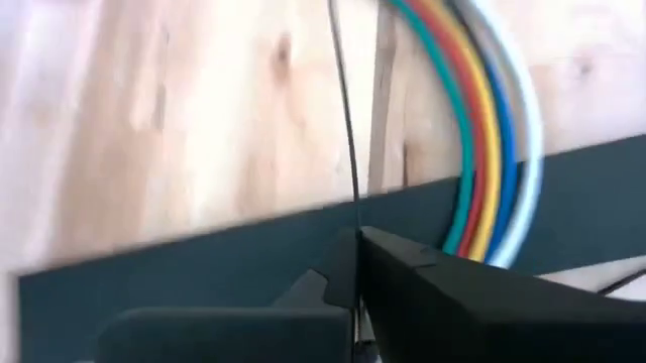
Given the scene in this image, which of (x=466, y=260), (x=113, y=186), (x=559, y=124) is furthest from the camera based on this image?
(x=113, y=186)

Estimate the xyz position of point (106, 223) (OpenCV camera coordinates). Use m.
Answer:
(-0.117, 0.021, 0.174)

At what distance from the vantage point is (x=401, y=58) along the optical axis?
0.171m

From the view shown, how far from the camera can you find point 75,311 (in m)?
0.164

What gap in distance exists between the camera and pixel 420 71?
169 mm

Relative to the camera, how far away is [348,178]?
6.41 inches

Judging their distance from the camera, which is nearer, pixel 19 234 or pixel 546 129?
pixel 546 129

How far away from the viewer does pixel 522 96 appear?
0.523ft

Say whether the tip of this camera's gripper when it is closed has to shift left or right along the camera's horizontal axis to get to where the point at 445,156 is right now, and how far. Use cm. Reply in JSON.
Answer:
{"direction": "right", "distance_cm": 4.9}

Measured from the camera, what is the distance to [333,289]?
6.4 centimetres

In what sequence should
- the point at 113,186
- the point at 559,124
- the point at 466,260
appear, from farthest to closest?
the point at 113,186, the point at 559,124, the point at 466,260

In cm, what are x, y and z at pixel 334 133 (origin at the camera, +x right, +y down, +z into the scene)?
(0.5, -2.6, 16.8)

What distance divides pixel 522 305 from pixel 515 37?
16.7 centimetres

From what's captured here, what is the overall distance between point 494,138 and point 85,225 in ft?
0.703

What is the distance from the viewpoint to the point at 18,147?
189 millimetres

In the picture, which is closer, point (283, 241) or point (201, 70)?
point (283, 241)

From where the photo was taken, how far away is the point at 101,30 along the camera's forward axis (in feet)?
0.647

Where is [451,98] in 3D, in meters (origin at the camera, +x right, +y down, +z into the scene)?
(0.063, -0.042, 0.162)

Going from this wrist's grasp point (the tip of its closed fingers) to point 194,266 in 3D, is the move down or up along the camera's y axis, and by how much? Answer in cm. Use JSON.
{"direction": "down", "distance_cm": 2.3}

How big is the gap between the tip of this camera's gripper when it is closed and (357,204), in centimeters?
5.0

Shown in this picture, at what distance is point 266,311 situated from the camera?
0.119ft

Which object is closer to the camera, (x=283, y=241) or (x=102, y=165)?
(x=283, y=241)

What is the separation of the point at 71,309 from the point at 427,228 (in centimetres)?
18.3

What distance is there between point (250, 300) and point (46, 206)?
130mm

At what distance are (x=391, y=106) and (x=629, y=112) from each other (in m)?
0.111

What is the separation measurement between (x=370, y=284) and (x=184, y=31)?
0.182 m

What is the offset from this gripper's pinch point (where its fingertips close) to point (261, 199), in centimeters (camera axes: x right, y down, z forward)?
(-4.2, -1.1, 5.7)
